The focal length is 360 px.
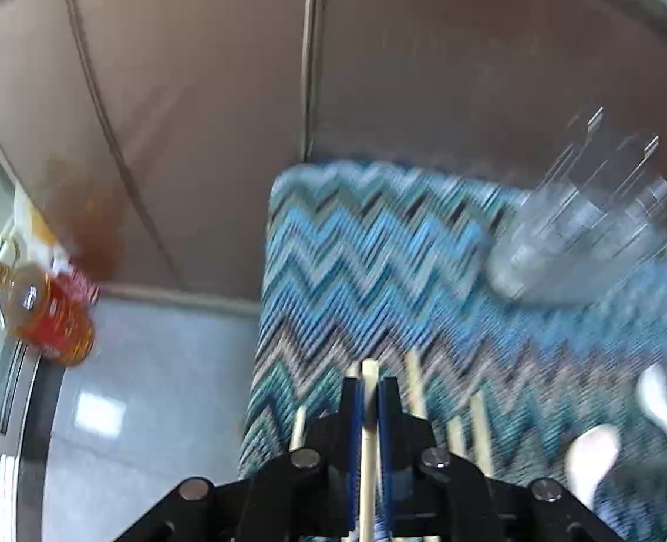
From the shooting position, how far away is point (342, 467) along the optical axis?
0.264 ft

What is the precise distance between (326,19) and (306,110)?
10.4 cm

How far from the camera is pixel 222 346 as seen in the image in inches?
29.46

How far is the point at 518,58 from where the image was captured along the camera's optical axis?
255 mm

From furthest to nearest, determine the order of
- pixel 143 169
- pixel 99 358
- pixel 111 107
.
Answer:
pixel 99 358, pixel 143 169, pixel 111 107

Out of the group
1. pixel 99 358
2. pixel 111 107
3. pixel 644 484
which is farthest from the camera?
pixel 99 358

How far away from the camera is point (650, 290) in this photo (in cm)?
31.3

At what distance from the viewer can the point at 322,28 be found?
0.26 meters

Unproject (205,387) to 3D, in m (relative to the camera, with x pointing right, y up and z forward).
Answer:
(-0.273, -0.239, 0.699)

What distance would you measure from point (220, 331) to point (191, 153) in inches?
18.20

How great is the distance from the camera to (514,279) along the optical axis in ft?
0.96

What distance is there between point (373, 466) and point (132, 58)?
40.7 centimetres

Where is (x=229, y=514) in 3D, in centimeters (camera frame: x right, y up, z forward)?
(-2.6, -5.5, 6.7)

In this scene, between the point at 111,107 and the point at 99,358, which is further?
the point at 99,358

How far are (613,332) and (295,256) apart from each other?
1.087ft

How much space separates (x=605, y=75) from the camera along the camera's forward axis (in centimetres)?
23.7

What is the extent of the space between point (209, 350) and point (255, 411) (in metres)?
0.55

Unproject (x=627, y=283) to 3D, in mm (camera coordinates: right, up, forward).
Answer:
(342, -10, 319)

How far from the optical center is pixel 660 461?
8.28 inches

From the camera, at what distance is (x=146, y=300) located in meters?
0.77

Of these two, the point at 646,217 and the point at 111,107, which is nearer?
the point at 646,217

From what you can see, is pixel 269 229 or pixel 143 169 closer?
pixel 269 229

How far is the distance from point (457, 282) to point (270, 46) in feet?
0.92
